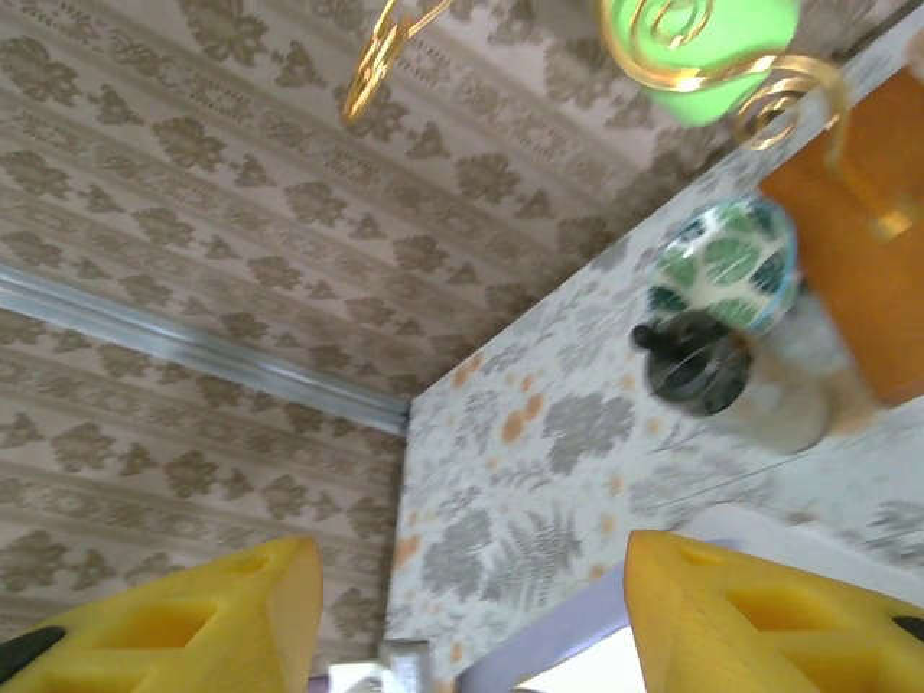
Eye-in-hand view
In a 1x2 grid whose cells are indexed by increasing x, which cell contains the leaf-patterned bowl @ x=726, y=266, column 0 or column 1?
Column 1.
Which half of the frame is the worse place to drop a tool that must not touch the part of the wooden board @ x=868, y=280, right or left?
Right.
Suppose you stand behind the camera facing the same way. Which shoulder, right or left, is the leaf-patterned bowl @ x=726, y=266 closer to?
Right.
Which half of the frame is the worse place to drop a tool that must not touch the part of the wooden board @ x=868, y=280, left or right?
Right.
